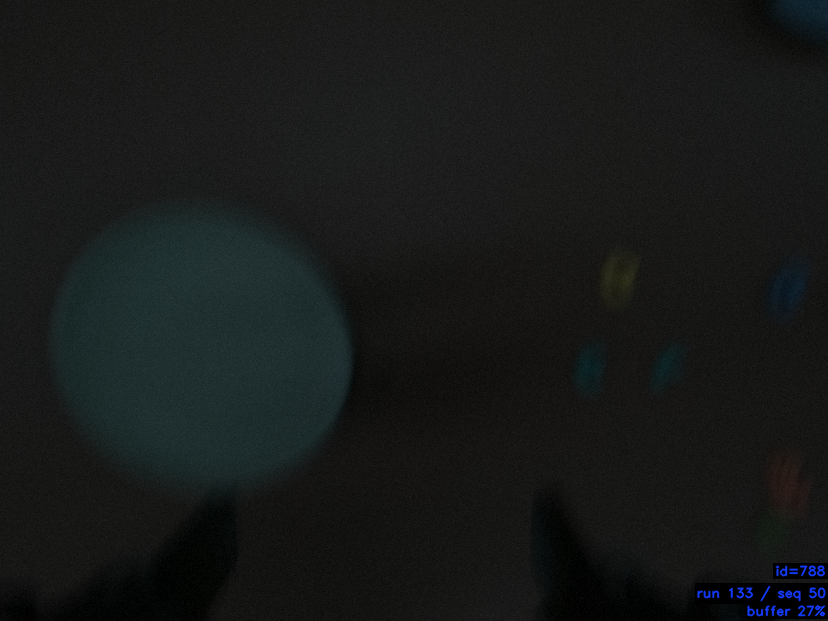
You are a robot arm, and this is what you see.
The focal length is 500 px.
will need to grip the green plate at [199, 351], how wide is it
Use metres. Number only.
0.199

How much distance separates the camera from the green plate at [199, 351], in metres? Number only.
0.357

